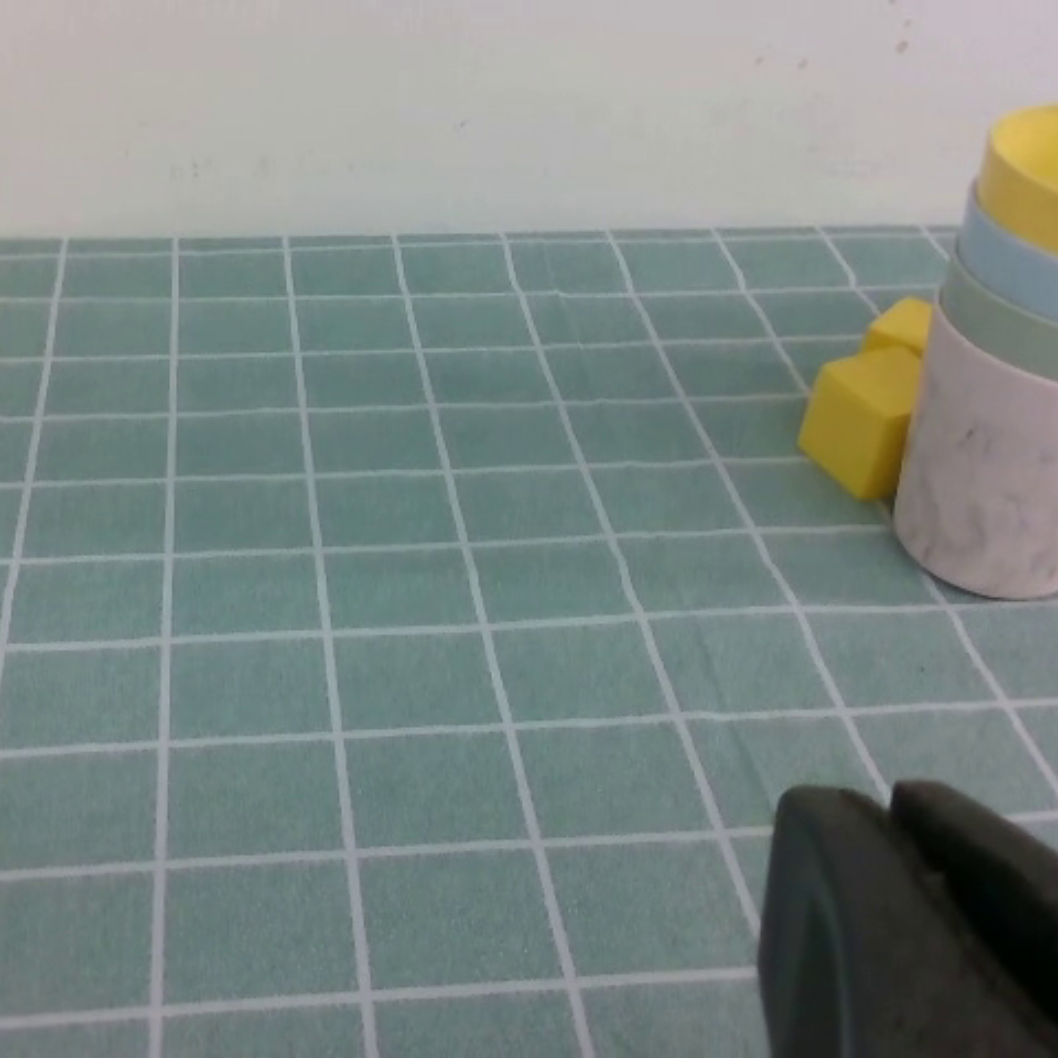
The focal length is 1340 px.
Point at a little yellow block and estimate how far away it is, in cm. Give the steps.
Location: (860, 402)
Opposite edges: (842, 486), (871, 350)
Apparent span = sqrt((871 - 842)**2 + (486 - 350)**2) = 139 px
Physical span ~ 4.9 cm
Distance = focal length * physical span / apparent span = 1340 * 4.9 / 139 = 47.2 cm
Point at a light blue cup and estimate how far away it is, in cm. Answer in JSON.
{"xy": [1012, 270], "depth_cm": 37.0}
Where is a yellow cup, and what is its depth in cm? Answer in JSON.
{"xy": [1021, 188], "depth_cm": 36.1}
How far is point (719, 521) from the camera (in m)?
0.47
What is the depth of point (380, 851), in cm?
34.8
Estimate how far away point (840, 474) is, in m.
0.48
